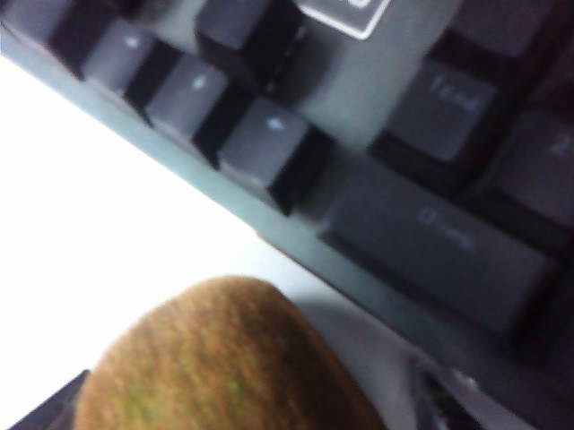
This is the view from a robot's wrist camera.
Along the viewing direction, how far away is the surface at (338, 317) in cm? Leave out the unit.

11.4

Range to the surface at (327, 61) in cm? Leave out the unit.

8.4

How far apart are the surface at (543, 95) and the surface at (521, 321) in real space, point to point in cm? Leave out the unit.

3.8

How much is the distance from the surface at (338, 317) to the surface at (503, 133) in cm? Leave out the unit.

6.6

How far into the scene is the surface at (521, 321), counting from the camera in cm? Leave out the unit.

6.4

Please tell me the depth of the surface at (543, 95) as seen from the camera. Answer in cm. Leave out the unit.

6.9

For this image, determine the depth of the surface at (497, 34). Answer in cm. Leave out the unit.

6.8

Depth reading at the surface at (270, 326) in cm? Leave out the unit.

7.6

